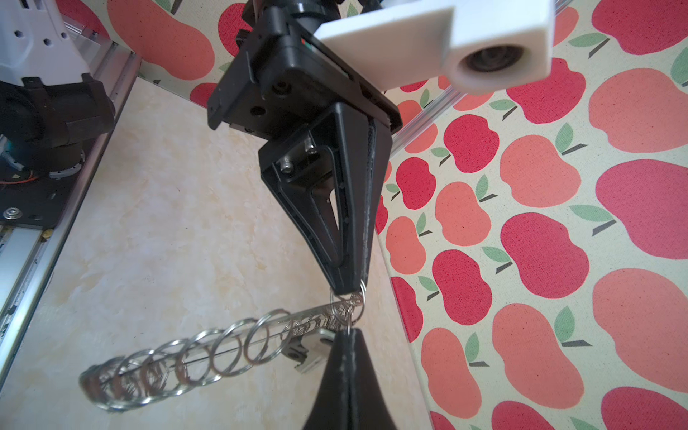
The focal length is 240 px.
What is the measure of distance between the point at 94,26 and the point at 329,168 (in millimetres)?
702

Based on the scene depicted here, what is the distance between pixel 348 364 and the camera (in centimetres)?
7.2

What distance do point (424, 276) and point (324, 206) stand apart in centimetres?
67.7

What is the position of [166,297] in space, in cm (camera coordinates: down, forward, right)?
(12.9, 35.7, -27.0)

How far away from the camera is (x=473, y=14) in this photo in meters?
0.07

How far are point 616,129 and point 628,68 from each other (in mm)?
129

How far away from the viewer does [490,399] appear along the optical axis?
559mm

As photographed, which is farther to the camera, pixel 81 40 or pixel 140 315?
pixel 81 40

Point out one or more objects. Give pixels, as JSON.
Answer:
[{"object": "rim ring", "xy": [361, 296]}]

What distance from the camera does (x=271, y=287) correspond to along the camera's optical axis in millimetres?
481

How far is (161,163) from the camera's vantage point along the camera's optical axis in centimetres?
45.1

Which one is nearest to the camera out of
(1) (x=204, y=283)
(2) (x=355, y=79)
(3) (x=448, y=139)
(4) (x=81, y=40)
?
(2) (x=355, y=79)

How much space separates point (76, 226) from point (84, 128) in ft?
0.42

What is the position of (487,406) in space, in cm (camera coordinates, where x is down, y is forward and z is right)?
(44.0, 56.0, 32.4)

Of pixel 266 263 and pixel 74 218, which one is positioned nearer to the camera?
pixel 74 218

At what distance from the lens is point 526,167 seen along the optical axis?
24.38 inches

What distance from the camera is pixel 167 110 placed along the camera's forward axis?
20.35 inches

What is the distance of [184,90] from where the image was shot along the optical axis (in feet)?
2.03
